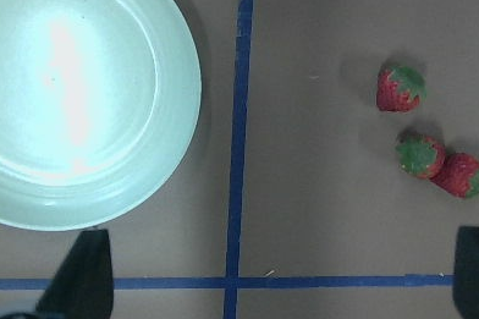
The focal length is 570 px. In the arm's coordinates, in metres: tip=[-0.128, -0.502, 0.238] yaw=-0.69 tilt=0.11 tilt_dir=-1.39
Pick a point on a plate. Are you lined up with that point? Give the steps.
Plate: at (42, 75)
Spot straight below the gripper: (234, 64)
Offset right in the picture ~ -0.127 m
Offset up in the picture ~ -0.001 m
Picture right, in the arm's axes = (cos(yaw), sin(yaw)) = (cos(-0.69), sin(-0.69)) = (0.771, -0.637)
Picture up, in the arm's axes = (-sin(yaw), cos(yaw)) = (0.637, 0.771)
Move = offset right * picture right + offset up * picture up = -0.127 * (0.771, -0.637) + (-0.001) * (0.637, 0.771) = (-0.099, 0.080) m
Target = tip + move = (-0.128, -0.502) + (-0.099, 0.080) = (-0.227, -0.422) m
Length of the move = sqrt((-0.099)**2 + 0.080**2) = 0.127 m
Lined up (within 0.02 m)? 0.127 >= 0.02, so no
